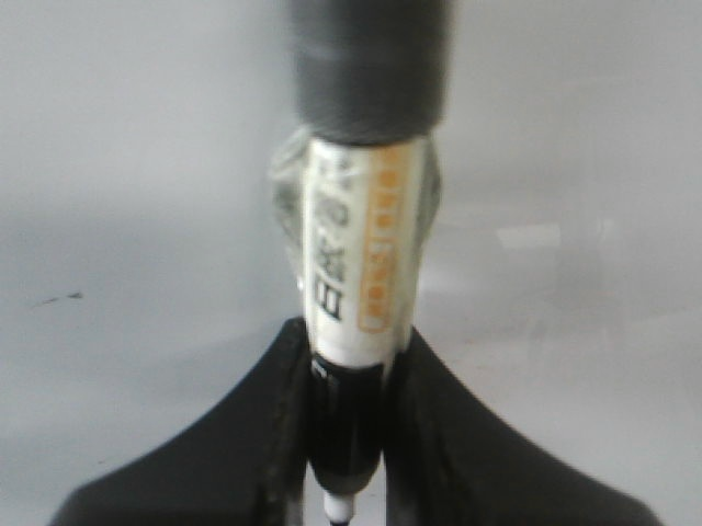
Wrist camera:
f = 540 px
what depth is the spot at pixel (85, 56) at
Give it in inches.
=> 3.3 in
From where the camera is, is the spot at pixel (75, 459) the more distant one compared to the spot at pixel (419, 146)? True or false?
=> true
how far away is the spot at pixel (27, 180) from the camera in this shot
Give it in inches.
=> 3.8 in
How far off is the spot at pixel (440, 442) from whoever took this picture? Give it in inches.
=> 2.9 in
